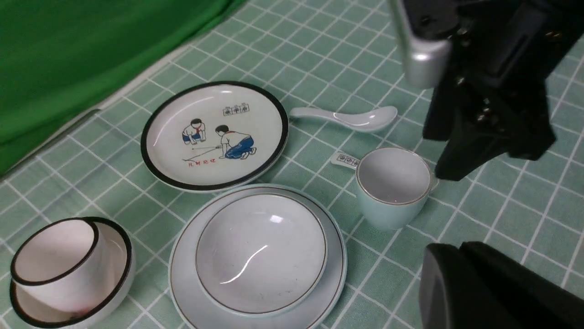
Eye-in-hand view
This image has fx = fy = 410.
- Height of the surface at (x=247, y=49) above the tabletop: 0.0 cm
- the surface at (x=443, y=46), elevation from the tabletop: 26.8 cm
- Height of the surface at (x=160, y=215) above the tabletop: 0.0 cm
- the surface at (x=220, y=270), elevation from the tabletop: 2.6 cm
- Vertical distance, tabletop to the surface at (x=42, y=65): 8.5 cm
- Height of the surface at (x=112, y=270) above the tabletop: 4.7 cm
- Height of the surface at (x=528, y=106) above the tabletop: 21.8 cm
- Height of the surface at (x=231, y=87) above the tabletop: 1.9 cm
